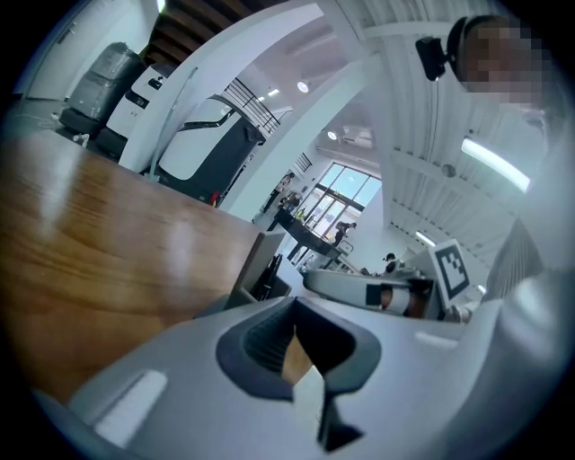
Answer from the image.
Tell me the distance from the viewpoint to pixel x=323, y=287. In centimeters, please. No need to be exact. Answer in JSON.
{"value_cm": 12}

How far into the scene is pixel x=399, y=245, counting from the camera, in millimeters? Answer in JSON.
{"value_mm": 3366}

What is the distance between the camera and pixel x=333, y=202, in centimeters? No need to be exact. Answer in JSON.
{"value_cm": 454}

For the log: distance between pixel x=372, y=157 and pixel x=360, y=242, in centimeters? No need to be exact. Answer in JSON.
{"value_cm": 273}

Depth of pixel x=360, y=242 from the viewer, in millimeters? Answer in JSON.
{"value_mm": 3942}

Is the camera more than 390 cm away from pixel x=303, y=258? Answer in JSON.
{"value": false}

